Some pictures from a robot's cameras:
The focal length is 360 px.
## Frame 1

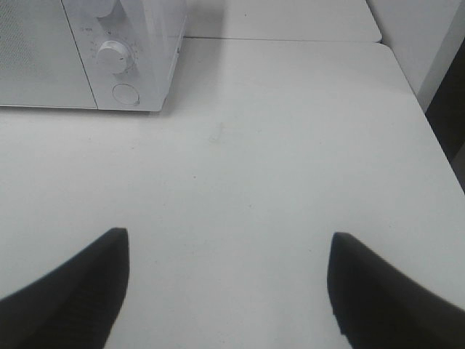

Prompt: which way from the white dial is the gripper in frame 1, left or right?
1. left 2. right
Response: 2

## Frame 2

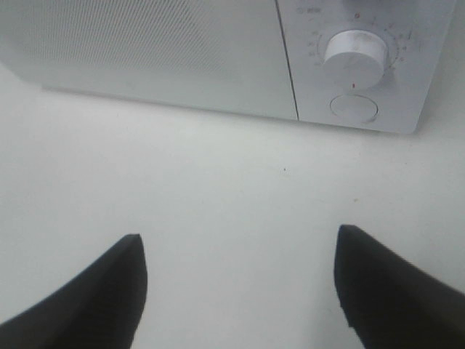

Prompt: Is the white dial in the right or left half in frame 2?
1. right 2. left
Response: 1

